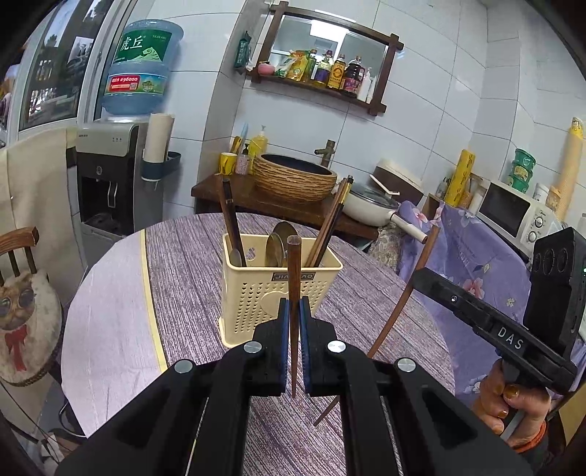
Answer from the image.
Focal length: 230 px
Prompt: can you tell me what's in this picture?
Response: a black gripper reaches over a round table with a cream basket of utensils on it, in a white-tiled kitchen with a water dispenser, a shelf of bottles, a microwave and a hand holding another black device on the right.

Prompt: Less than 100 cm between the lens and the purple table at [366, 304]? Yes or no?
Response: Yes

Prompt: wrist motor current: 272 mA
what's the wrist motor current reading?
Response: 272 mA

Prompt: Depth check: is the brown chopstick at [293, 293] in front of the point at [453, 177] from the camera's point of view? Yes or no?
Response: Yes

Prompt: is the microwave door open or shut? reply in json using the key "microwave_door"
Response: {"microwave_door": "shut"}

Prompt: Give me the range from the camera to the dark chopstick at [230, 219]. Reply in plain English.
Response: Roughly 22.3 cm from the viewpoint.

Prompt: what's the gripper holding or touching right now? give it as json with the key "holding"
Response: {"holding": "brown wooden stick"}

